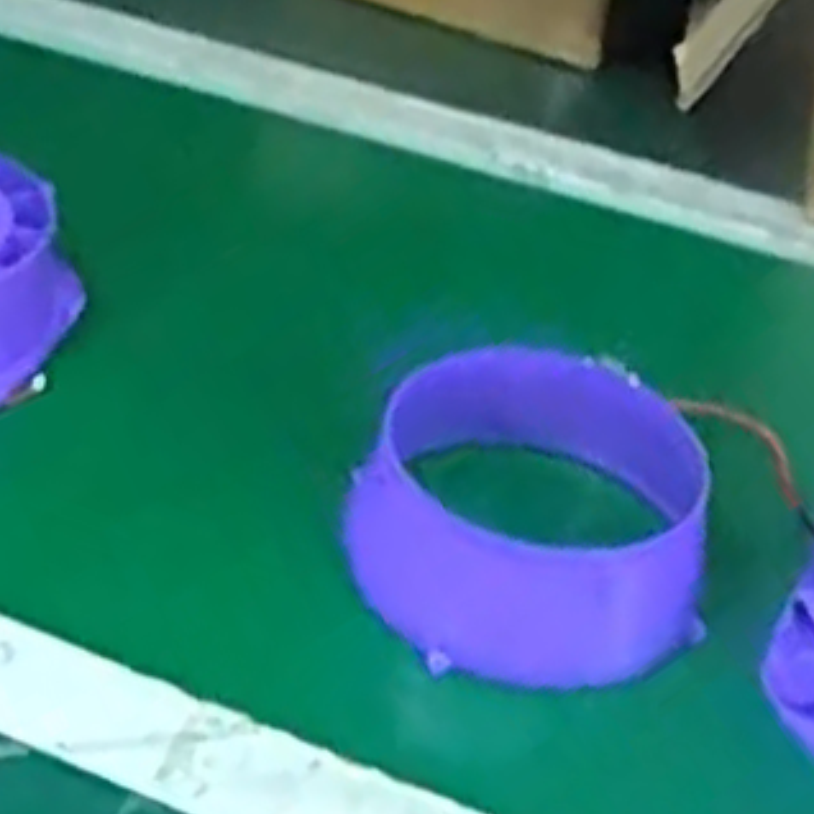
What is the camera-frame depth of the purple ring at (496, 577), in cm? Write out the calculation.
Edges: (343, 516), (709, 516)
Physical size across the view ~ 12.9 cm
Apparent size = 709 - 343 = 366 px
Focal length ~ 1620 px
Distance from the camera = focal length * physical size / apparent size = 1620 * 12.9 / 366 = 57.1 cm
